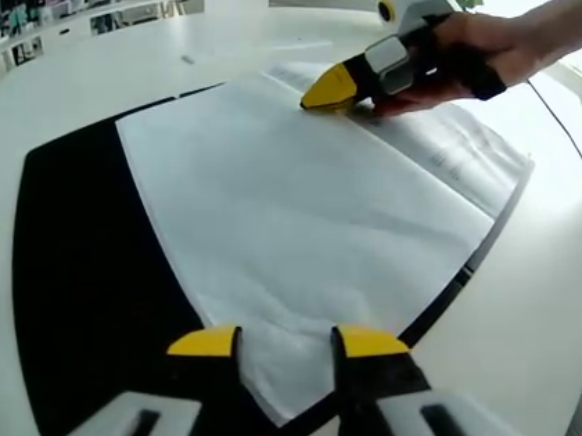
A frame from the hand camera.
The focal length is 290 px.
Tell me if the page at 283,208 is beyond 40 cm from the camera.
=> No
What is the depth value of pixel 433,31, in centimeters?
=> Close to 18.8 cm.
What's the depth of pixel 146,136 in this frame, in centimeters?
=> Looks like 23.0 cm.
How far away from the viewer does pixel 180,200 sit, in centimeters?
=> Somewhere near 18.0 cm.
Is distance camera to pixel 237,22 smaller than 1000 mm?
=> Yes
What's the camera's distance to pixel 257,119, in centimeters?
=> The camera is 24.9 cm from pixel 257,119.
